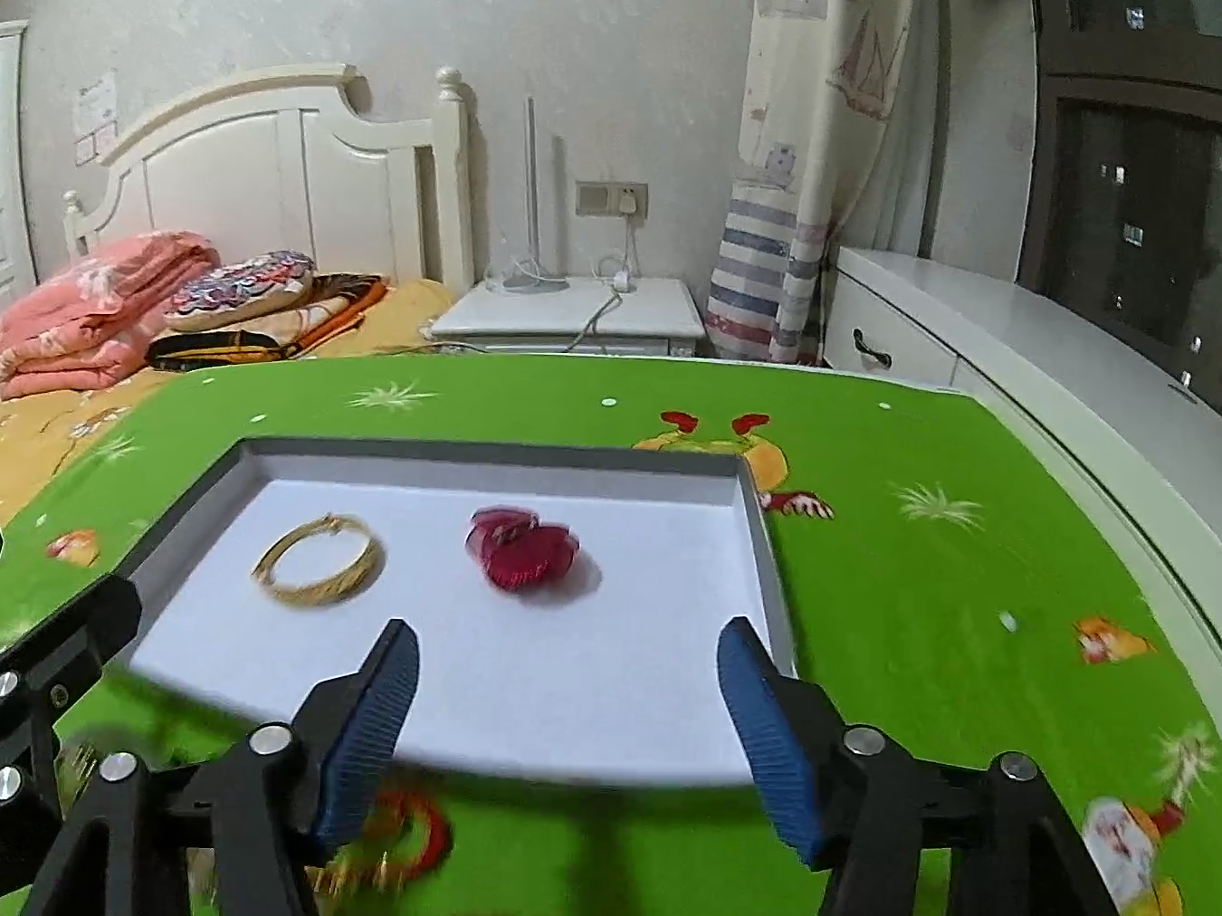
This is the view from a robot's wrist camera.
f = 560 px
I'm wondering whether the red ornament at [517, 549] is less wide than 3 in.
yep
